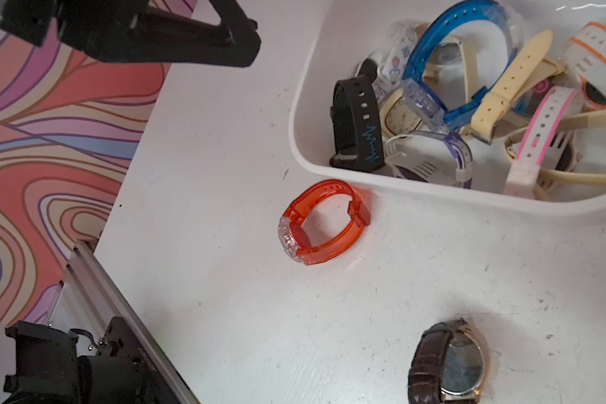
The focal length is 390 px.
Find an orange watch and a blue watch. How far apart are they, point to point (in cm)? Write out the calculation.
Orange watch: at (309, 253), depth ≈ 32.6 cm
Blue watch: at (478, 8), depth ≈ 26.3 cm
Difference in the image plane ≈ 19.6 cm
Depth difference = 32.6 − 26.3 = 6.3 cm
Straight-line distance = √(difference in the image plane² + depth difference²) = √(19.6² + 6.3²) = 20.6 cm
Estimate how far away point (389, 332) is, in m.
0.296
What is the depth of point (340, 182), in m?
0.336
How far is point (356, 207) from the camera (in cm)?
31.7
